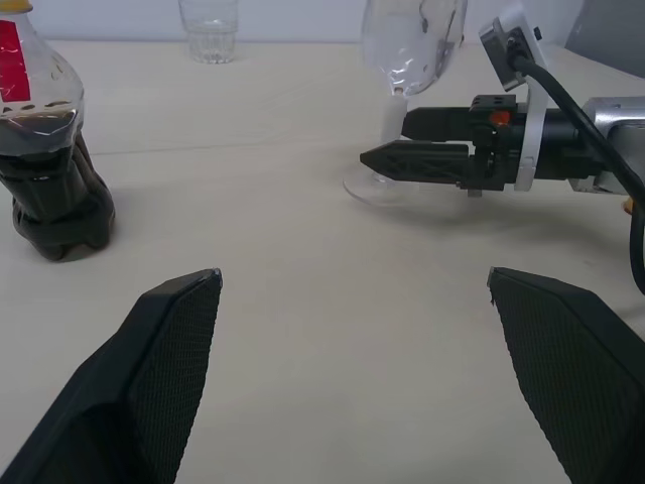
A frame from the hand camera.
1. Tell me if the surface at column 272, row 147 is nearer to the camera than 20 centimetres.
No
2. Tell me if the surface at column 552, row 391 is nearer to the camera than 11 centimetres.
Yes
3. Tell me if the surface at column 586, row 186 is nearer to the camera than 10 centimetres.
No
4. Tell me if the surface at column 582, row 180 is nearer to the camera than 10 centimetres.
No
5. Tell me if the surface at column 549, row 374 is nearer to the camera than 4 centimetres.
No
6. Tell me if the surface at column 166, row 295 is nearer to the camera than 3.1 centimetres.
No
